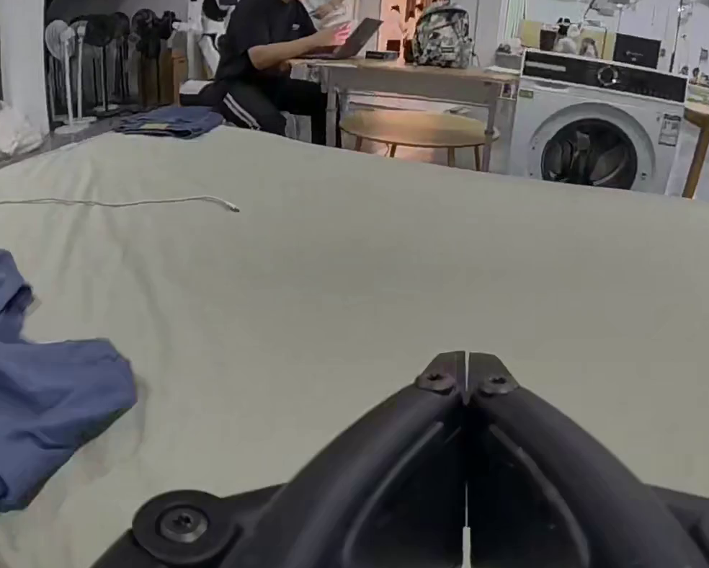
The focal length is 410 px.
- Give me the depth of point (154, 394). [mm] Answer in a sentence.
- Point (154, 394) appears at a camera distance of 355 millimeters.
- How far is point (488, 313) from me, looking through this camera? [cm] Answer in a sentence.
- Point (488, 313) is at a depth of 44.6 centimeters.
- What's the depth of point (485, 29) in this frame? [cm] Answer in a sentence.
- Along the camera's viewing axis, point (485, 29) is 505.8 centimeters out.
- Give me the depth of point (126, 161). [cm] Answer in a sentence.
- Looking through the camera, point (126, 161) is about 83.1 centimeters away.
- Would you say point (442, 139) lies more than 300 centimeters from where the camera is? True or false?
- False.
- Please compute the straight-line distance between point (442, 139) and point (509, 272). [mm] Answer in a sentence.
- Going straight from point (442, 139) to point (509, 272) covers 1224 millimeters.
